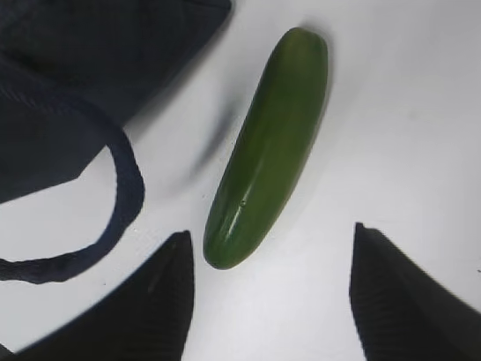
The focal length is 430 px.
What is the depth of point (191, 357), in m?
0.341
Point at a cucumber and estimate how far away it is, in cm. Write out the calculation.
Location: (273, 144)
Opposite edges: (225, 268), (316, 35)
Span in the image = sqrt((316 - 225)**2 + (268 - 35)**2) = 250 px
Real span ~ 16.5 cm
Depth = focal length * real span / span in the image = 430 * 16.5 / 250 = 28.4 cm
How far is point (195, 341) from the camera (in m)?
0.339
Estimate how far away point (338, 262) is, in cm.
31.5
